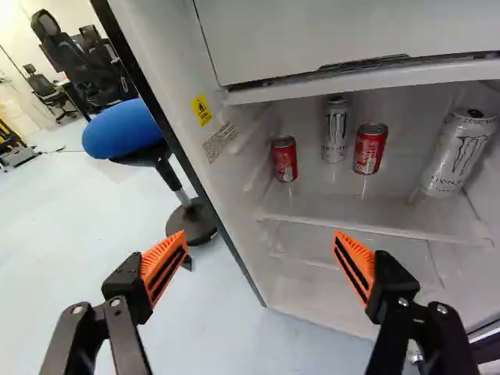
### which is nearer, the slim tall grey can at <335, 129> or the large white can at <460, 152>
large white can

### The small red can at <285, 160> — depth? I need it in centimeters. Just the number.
42.9

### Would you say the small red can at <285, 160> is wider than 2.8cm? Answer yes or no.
Yes

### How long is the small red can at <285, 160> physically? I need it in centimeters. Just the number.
10.8

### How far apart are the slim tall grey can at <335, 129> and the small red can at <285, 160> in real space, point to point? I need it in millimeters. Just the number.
135

